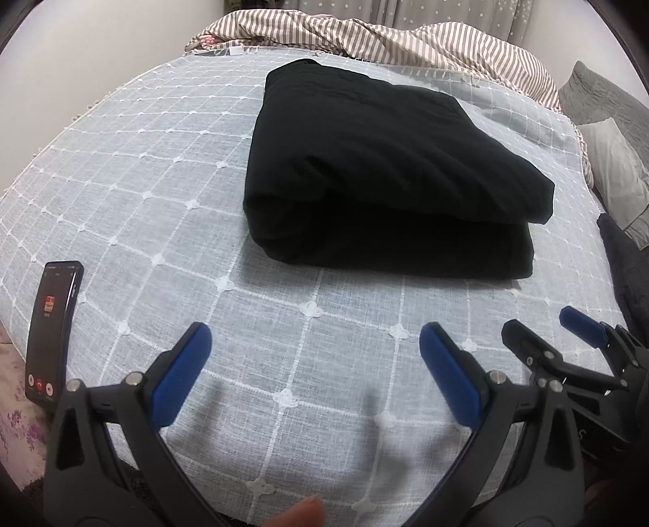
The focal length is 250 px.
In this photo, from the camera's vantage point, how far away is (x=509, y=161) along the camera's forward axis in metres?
0.17

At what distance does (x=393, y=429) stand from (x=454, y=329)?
4.12 inches

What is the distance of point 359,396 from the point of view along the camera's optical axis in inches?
6.27

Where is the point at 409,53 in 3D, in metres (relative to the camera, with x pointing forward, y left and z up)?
(0.571, -0.316, 0.658)

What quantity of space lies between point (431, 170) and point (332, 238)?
91 mm

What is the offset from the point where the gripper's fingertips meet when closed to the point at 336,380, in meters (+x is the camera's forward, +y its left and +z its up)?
(0.034, -0.017, -0.057)

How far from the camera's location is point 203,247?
213 millimetres

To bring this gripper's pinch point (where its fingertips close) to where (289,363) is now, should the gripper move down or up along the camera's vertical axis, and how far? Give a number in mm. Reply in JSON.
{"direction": "down", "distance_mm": 44}

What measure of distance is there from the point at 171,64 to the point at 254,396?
0.99 m

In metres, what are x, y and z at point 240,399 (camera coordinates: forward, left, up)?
(0.148, 0.050, -0.101)

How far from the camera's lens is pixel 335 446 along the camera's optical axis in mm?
135

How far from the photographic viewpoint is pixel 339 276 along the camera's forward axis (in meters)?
0.21

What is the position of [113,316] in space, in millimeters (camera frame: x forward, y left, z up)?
(164, 177, -55)

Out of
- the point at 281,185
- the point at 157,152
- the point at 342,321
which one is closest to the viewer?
the point at 281,185

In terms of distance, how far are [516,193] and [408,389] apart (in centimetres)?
19.3

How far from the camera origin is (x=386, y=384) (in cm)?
16.6

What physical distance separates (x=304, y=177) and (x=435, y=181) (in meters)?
0.09

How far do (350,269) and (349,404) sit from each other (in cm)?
11.3

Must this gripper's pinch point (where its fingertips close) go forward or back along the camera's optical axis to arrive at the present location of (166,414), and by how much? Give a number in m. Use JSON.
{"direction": "back", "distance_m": 0.066}

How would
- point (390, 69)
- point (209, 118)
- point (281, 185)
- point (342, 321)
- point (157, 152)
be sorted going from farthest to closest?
point (390, 69) > point (209, 118) > point (157, 152) > point (342, 321) > point (281, 185)

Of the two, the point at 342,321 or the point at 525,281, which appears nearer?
the point at 342,321

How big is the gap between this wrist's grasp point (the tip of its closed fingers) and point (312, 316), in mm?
61

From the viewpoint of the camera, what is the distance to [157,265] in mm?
197

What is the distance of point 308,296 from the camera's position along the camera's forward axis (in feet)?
0.65

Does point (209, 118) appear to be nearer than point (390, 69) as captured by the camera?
Yes

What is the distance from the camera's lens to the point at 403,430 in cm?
14.3

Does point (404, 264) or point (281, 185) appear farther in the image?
point (404, 264)
